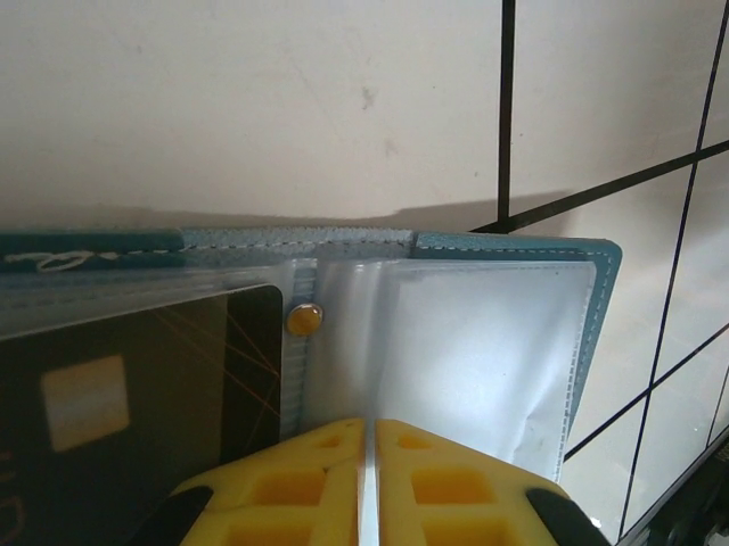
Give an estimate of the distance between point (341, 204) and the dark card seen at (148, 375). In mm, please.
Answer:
Around 41 millimeters.
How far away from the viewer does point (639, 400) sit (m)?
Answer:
Roughly 0.193 meters from the viewpoint.
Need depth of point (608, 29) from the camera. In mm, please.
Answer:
Roughly 108 millimeters.
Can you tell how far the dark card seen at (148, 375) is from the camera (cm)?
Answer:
Close to 6.2 centimeters.
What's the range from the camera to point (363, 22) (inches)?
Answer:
The depth is 2.9 inches.
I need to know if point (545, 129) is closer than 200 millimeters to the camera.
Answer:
Yes.
